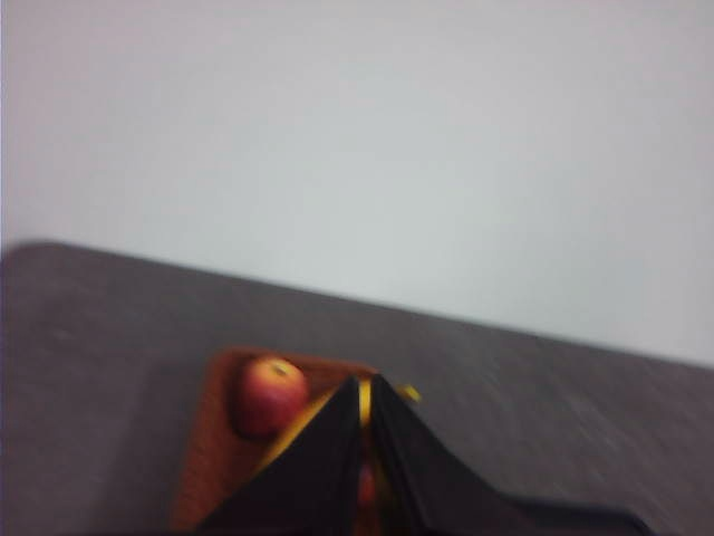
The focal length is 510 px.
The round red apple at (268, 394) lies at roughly 18.7 inches from the camera.
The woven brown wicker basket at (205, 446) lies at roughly 16.6 inches from the camera.
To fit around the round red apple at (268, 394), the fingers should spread 3.2 inches.
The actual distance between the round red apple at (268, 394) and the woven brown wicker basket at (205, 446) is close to 2.9 inches.
